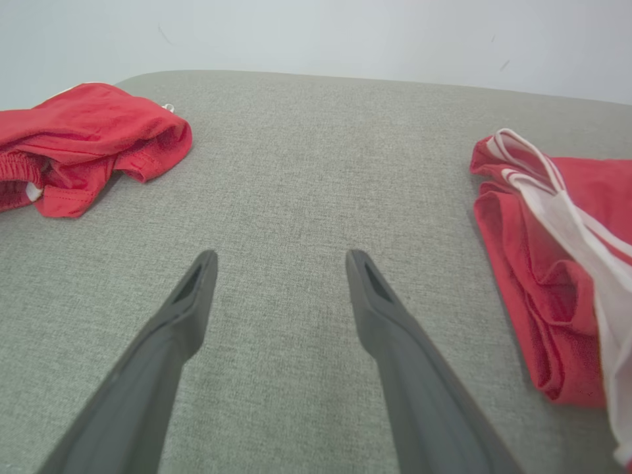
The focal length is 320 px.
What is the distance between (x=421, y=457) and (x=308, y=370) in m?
0.094

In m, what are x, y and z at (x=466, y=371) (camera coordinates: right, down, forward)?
(0.069, 0.062, 0.152)

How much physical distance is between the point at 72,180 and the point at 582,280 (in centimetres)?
29.4

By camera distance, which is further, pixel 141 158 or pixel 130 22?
pixel 130 22

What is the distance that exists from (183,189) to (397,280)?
15.2 cm

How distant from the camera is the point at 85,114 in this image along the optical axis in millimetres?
203

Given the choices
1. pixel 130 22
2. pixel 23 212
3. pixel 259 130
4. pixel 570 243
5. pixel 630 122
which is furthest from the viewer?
pixel 130 22

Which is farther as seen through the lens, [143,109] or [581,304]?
[143,109]

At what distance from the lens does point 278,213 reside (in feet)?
0.674

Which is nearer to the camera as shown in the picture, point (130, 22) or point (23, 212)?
point (23, 212)

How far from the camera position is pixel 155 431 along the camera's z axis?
0.199ft

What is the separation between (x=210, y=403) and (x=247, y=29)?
58.4 centimetres

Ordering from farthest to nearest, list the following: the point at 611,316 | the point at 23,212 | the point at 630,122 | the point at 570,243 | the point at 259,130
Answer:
the point at 630,122, the point at 259,130, the point at 23,212, the point at 570,243, the point at 611,316

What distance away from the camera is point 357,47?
0.548m

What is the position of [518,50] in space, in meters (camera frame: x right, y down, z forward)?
(0.322, -0.298, 0.547)

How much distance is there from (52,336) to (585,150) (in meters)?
0.401

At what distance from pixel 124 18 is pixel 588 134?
67.6 centimetres

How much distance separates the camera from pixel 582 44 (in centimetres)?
53.6

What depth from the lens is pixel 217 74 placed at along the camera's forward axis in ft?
1.307

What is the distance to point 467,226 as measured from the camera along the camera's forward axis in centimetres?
20.7

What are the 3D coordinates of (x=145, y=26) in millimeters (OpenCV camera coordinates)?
(-295, -367, 529)

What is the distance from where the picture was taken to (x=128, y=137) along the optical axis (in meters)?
0.205

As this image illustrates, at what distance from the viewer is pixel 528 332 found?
15.8 cm
